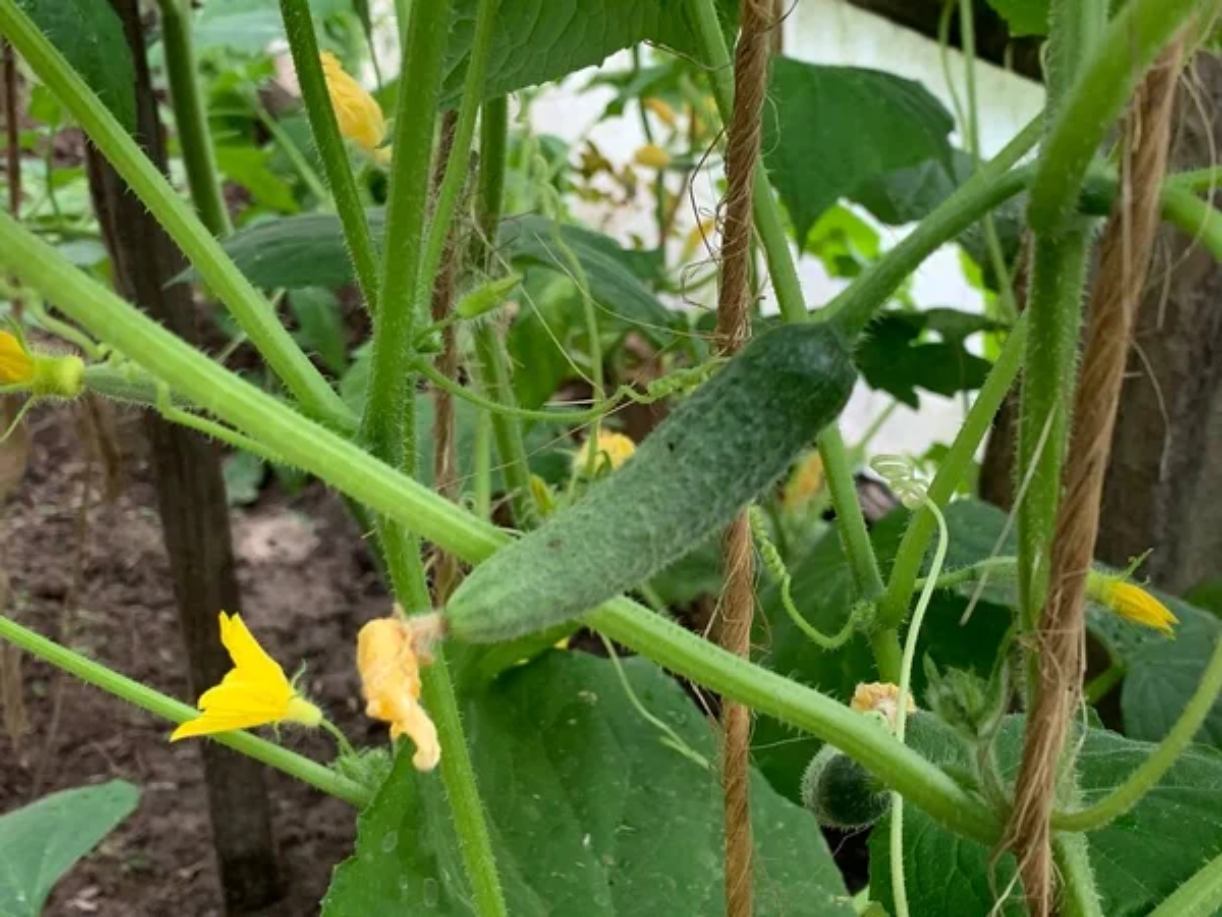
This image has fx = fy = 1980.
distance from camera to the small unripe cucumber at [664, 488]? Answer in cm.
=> around 40.7 centimetres
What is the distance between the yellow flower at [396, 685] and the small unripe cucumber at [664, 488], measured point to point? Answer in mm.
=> around 68 millimetres
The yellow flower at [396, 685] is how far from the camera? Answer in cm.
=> around 38.7 centimetres
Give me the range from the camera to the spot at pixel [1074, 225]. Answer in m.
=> around 0.389 metres
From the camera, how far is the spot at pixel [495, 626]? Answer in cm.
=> around 39.3 centimetres
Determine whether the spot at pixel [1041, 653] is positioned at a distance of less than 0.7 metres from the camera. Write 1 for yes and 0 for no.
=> 1
